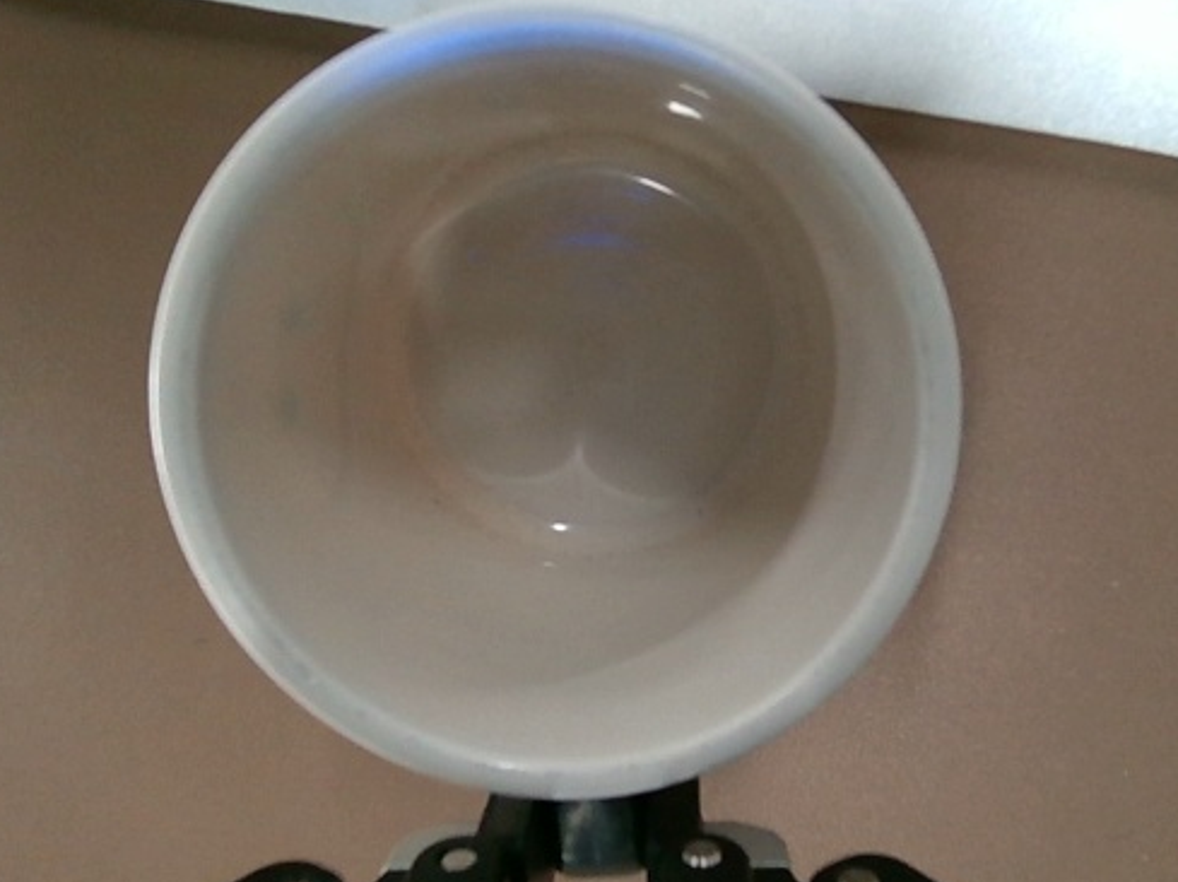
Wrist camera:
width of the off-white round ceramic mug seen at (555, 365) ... 4.1 in
